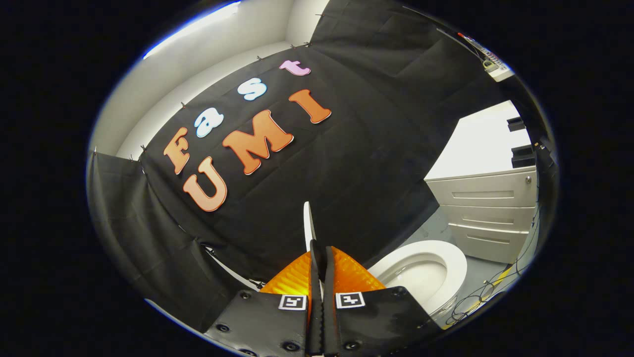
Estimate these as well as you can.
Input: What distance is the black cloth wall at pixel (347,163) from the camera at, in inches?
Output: 42.1 inches or so.
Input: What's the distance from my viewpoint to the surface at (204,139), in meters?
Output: It's about 0.890 meters away.
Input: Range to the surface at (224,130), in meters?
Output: 0.919 meters.
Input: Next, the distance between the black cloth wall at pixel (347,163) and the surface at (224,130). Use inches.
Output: Looks like 35.6 inches.
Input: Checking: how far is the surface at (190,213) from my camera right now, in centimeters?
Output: 90.0 centimeters or so.
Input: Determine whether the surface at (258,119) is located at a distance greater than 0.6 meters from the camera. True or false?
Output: true
